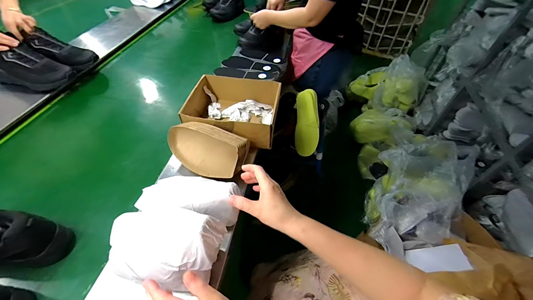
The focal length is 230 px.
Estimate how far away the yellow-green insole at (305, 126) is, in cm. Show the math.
Edge pixels: (307, 89), (307, 156)
Actual size across the view: about 30.1 cm
Size in pixels = 156 - 89 = 67 px
Distance = focal length * actual size / size in pixels = 230 * 30.1 / 67 = 103.3 cm
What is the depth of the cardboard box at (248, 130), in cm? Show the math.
Edge pixels: (183, 103), (276, 119)
Actual size across the view: about 30.0 cm
Size in pixels = sqrt((276 - 183)^2 + (119 - 103)^2) = 94 px
Distance = focal length * actual size / size in pixels = 230 * 30.0 / 94 = 73.4 cm
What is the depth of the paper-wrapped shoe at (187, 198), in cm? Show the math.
Edge pixels: (142, 192), (239, 211)
Actual size across the view: about 22.6 cm
Size in pixels = sqrt((239 - 142)^2 + (211 - 192)^2) = 99 px
Distance = focal length * actual size / size in pixels = 230 * 22.6 / 99 = 52.5 cm
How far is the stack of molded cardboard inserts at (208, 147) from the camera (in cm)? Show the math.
Edge pixels: (168, 132), (244, 162)
Actual size across the view: about 21.2 cm
Size in pixels = sqrt((244 - 168)^2 + (162 - 132)^2) = 82 px
Distance = focal length * actual size / size in pixels = 230 * 21.2 / 82 = 59.5 cm
